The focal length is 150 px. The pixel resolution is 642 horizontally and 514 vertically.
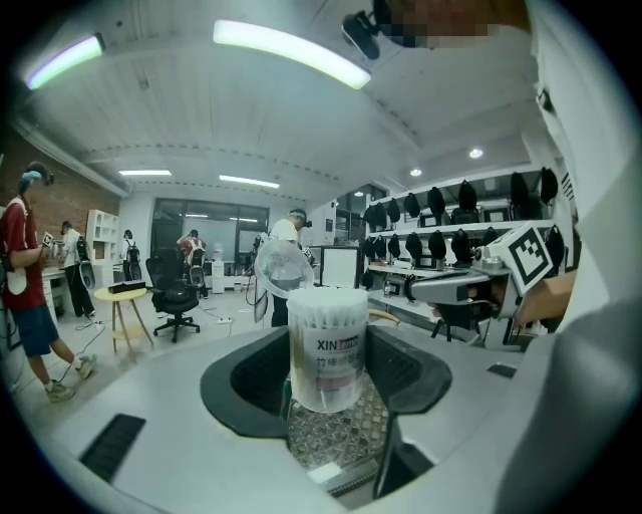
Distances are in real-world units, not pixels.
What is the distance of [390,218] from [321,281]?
3.543ft

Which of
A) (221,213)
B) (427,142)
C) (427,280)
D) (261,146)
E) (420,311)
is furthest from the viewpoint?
(221,213)

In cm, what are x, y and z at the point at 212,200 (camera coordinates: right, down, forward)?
(-332.6, -161.0, 372.5)

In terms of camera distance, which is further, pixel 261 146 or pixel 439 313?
pixel 261 146

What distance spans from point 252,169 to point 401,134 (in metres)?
2.883

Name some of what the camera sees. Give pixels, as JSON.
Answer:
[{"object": "cotton swab container", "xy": [326, 346]}]

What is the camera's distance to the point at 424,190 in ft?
4.373

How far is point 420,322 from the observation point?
1.847m

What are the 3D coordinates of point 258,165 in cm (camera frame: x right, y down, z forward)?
(-136.8, -183.9, 269.6)

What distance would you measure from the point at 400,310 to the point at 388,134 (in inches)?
104.29

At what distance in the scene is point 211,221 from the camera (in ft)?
12.508

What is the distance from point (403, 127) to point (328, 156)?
1344 mm

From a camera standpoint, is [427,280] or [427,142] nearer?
[427,280]

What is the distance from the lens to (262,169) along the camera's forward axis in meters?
2.873

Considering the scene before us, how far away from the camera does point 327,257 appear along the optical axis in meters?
1.594

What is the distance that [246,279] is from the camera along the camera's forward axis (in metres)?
4.027

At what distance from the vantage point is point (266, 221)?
4.659 m

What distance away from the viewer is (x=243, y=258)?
4.309 metres
